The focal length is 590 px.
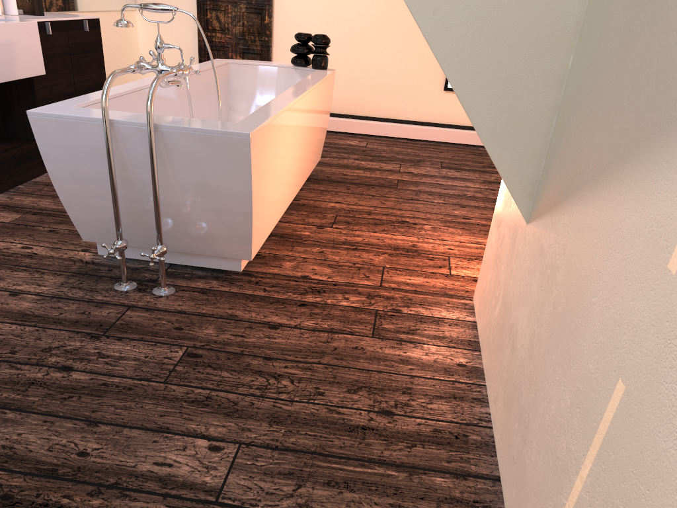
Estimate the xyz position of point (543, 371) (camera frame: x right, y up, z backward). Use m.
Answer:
(0.45, -0.21, -1.28)

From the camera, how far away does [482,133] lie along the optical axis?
1.54 m

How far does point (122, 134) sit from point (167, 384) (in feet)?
2.94

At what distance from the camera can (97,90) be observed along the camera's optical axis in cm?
398

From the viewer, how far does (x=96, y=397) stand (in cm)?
171

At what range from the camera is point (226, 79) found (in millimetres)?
3835

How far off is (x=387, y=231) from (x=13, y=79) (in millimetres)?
2083

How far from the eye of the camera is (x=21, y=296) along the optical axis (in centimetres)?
219

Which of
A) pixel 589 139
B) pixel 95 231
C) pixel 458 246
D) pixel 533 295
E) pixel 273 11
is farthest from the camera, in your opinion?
pixel 273 11

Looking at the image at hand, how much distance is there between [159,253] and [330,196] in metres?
1.57

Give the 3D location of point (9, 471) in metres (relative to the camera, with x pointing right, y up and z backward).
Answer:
(-0.81, -0.48, -1.44)

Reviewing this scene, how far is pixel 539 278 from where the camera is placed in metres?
1.43

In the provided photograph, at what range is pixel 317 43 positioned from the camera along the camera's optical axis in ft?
12.1

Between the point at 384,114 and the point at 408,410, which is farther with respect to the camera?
the point at 384,114

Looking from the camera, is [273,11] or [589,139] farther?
[273,11]

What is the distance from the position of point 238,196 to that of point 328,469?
1070 mm

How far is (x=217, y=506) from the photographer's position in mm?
1400

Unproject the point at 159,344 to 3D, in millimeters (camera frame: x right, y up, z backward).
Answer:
(-605, -227, -1973)

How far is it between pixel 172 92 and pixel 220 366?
5.76 feet

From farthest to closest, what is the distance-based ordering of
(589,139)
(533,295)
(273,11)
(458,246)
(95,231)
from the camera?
1. (273,11)
2. (458,246)
3. (95,231)
4. (533,295)
5. (589,139)

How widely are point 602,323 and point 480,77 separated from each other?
0.77 meters

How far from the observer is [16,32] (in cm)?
300

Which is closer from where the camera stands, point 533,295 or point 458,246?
point 533,295
